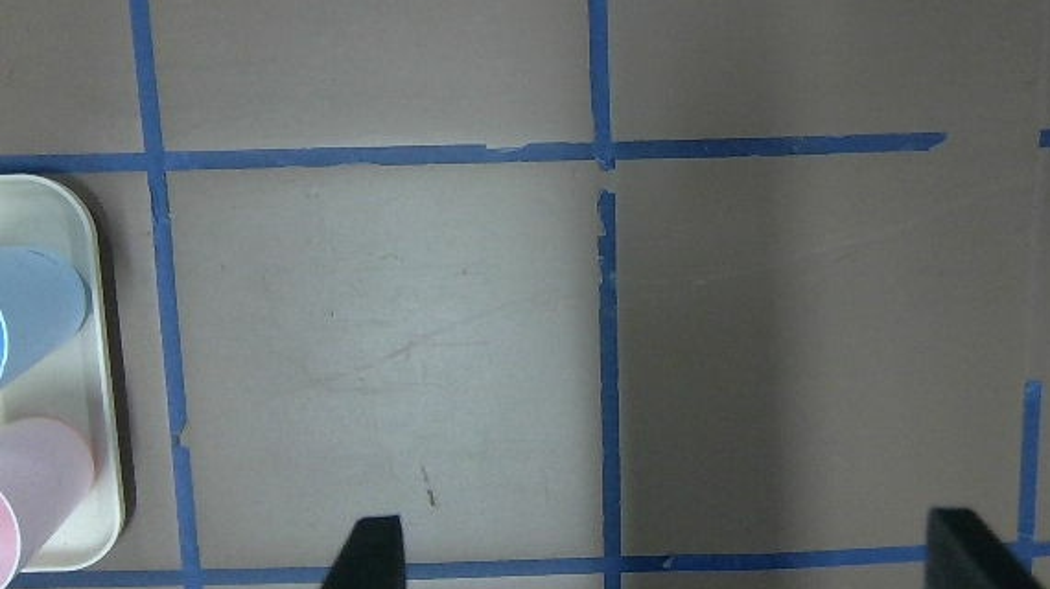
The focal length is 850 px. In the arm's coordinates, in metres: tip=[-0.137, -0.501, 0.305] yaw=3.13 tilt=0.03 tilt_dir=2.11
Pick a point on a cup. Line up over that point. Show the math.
Cup: pixel (46, 461)
Where the gripper would land: (607, 253)
Error right in the picture ≈ -0.291 m
Error up in the picture ≈ -0.099 m
Picture right, in the arm's axes = (cos(yaw), sin(yaw)) = (cos(3.13), sin(3.13)) = (-1.000, 0.012)
Picture up, in the arm's axes = (-sin(yaw), cos(yaw)) = (-0.012, -1.000)
Move = error right · picture right + error up · picture up = -0.291 · (-1.000, 0.012) + (-0.099) · (-0.012, -1.000) = (0.292, 0.096) m
New position = tip + move = (-0.137, -0.501) + (0.292, 0.096) = (0.155, -0.405) m
Distance to move = √(0.292² + 0.096²) = 0.307 m
Lined up to begin with (within 0.02 m)? 0.307 ≥ 0.02, so no
